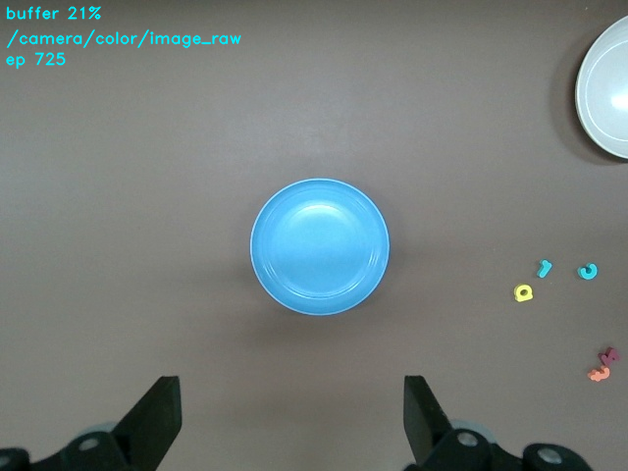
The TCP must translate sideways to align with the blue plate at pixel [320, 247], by 1.4 centimetres to the right.
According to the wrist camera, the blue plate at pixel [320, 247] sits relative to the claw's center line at 1.7 centimetres up.
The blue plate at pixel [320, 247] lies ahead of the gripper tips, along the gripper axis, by 40.1 centimetres.
